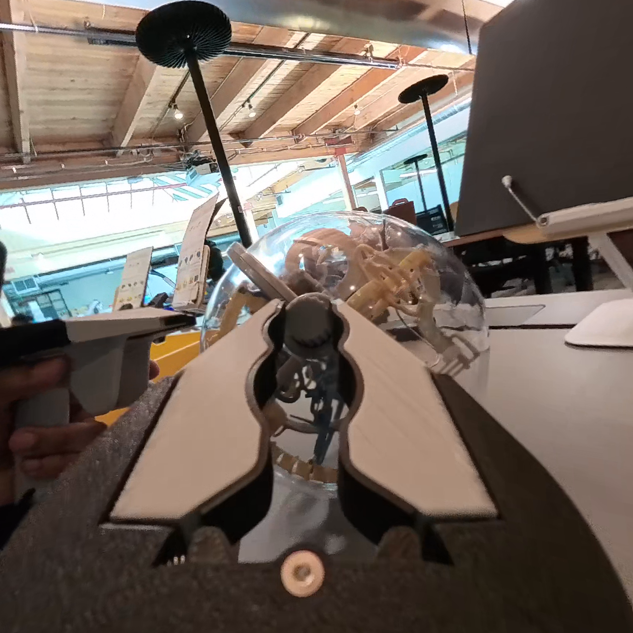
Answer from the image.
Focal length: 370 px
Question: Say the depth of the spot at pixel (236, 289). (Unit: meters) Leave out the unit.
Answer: 0.194

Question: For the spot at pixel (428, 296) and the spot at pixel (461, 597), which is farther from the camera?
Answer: spot at pixel (428, 296)

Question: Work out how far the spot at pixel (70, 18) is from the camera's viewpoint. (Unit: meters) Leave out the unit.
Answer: 3.400

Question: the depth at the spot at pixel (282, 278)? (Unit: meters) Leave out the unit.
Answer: 0.187

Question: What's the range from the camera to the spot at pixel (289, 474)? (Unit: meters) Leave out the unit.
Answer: 0.177

